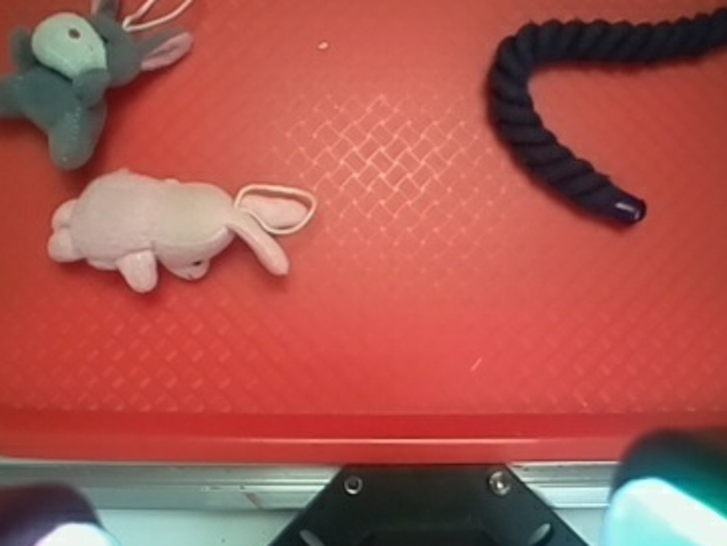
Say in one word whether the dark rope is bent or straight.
Bent
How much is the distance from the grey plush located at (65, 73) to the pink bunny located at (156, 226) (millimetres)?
about 70 millimeters
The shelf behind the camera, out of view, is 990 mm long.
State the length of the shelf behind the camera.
990 mm
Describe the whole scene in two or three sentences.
Two small plush toys with string loops, one grey and one pale pink, lie on the left side of a red textured surface. A thick, dark twisted rope curves in from the upper right. Parts of a black mechanical device are visible along the bottom edge.
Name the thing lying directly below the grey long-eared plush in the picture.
The pale pink bunny plush
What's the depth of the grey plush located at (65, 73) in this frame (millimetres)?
about 254 millimeters
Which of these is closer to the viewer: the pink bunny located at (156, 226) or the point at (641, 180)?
the pink bunny located at (156, 226)
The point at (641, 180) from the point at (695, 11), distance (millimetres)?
about 85 millimeters
